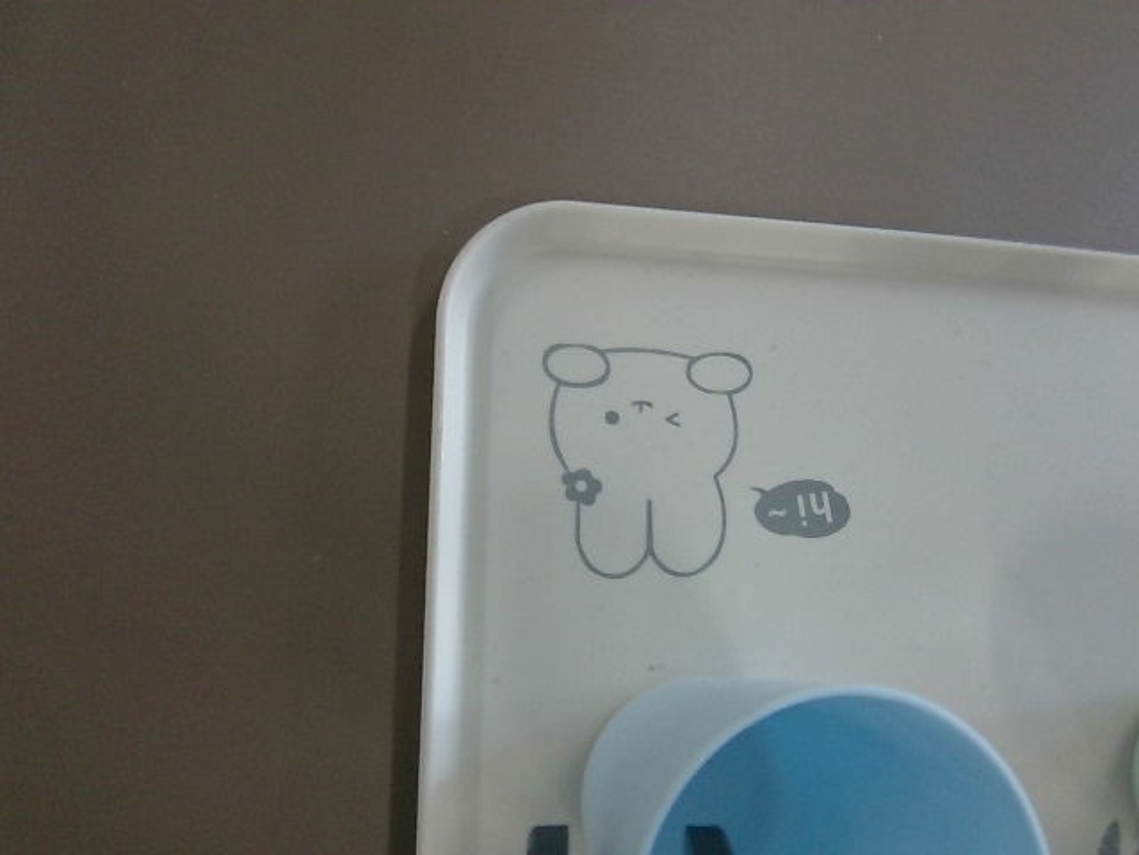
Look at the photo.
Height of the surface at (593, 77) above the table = 0.00 meters.
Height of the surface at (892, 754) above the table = 0.02 meters.
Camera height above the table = 0.22 meters.
